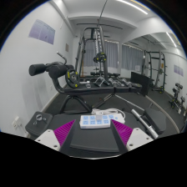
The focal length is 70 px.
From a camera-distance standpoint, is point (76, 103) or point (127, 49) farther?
point (127, 49)

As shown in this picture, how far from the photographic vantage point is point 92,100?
1882 millimetres

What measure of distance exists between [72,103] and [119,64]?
158.53 inches

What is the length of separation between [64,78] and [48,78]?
1.24 metres

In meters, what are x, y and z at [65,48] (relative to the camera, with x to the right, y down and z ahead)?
(-1.064, -1.683, 2.244)

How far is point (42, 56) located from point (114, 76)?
2.67 m

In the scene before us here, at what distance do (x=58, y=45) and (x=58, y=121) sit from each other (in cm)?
207.3

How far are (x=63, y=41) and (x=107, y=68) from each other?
5.893 ft

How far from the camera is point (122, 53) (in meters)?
4.06

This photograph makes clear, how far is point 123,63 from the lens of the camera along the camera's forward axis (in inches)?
170.91

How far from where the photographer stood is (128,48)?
12.807 feet

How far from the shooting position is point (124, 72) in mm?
4588

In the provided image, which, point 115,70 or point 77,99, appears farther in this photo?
point 115,70

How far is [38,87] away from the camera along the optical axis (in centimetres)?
108.1

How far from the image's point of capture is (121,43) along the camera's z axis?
11.316 feet

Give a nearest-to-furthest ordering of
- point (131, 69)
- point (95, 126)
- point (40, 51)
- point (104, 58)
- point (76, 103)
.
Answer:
1. point (95, 126)
2. point (40, 51)
3. point (76, 103)
4. point (104, 58)
5. point (131, 69)

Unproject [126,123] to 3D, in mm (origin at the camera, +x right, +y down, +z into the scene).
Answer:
(241, 219, 465)

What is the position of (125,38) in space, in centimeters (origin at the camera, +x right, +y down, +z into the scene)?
(172.9, -293.5, 280.0)

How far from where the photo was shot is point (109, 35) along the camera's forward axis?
10.811ft

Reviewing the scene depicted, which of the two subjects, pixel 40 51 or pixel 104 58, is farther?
pixel 104 58

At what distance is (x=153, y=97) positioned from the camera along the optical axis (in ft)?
6.60

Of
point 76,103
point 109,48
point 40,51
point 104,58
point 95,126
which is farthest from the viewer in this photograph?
point 109,48

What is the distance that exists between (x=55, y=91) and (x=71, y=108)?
788mm
